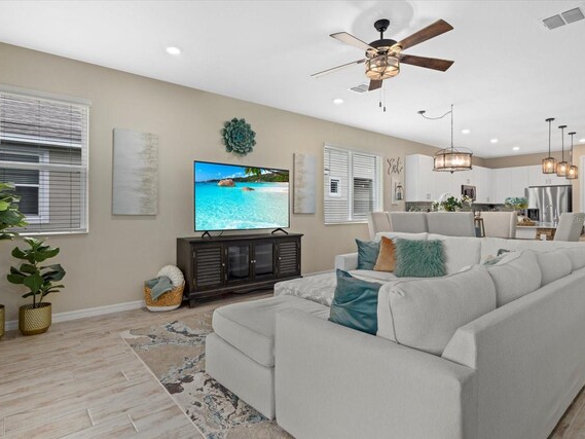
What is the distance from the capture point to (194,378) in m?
2.30

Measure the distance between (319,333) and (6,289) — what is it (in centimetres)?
333

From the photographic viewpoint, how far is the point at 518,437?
1.37 meters

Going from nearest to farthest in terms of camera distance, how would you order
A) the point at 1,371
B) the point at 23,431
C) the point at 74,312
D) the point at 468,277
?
the point at 468,277 → the point at 23,431 → the point at 1,371 → the point at 74,312

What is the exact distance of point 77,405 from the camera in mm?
2007

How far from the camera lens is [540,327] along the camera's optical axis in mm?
1553

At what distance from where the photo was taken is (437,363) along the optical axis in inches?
43.9

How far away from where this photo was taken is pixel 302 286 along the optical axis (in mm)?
2965

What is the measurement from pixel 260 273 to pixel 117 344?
2.02 m

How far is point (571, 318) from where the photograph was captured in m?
1.91

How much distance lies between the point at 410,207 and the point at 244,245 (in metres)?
4.59

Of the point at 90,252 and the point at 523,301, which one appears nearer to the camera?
the point at 523,301

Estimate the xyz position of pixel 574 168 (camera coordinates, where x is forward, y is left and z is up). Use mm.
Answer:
(6557, -5191, 949)

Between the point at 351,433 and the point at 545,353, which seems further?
the point at 545,353

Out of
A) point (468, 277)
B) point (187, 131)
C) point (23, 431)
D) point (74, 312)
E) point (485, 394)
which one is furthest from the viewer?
point (187, 131)

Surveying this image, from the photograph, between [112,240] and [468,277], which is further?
[112,240]

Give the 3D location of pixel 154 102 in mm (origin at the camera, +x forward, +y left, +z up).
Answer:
(4082, 1648, 1400)

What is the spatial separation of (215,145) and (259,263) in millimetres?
1688

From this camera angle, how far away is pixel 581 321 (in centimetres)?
207

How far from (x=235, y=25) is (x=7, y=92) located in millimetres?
2270

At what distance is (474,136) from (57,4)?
23.8 ft

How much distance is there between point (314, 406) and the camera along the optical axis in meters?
1.50

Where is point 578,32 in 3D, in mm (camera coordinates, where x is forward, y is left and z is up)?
(3085, -2477, 1625)
